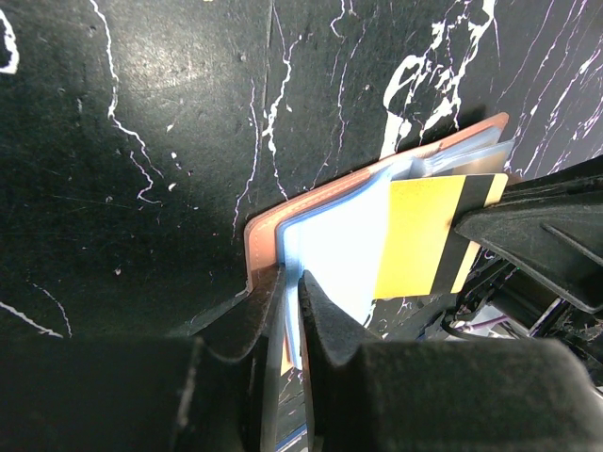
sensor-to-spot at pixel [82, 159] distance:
0.08 metres
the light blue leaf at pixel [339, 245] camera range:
0.15 metres
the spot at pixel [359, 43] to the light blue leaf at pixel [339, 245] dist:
0.07 metres
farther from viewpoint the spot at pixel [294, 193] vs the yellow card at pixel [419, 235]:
the yellow card at pixel [419, 235]
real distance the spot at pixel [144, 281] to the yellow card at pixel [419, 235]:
0.13 metres
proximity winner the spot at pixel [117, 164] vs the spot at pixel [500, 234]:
the spot at pixel [117, 164]
